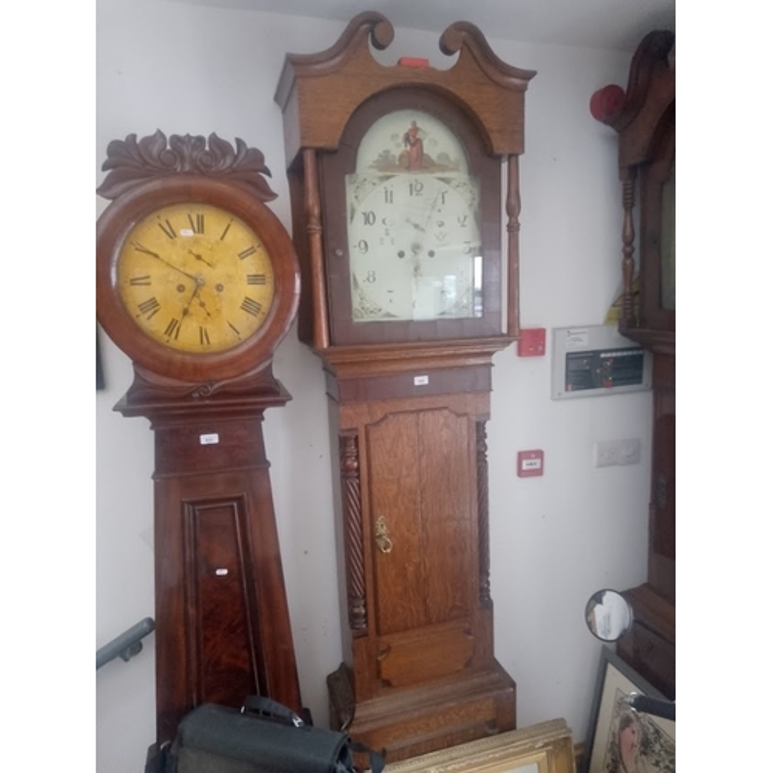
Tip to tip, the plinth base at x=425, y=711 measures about 0.49 meters.
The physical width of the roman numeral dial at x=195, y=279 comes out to 0.33 meters.
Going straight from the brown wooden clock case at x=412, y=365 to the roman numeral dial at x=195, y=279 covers 0.57 meters.
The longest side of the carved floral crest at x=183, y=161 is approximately 0.36 meters.
